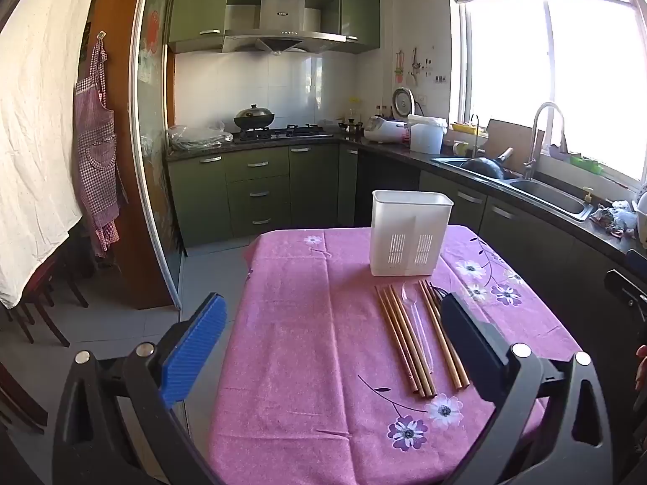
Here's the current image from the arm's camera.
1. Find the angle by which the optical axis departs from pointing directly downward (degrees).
60
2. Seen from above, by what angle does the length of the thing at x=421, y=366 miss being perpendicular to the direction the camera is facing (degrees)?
87
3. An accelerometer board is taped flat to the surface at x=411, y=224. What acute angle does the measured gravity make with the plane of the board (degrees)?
2
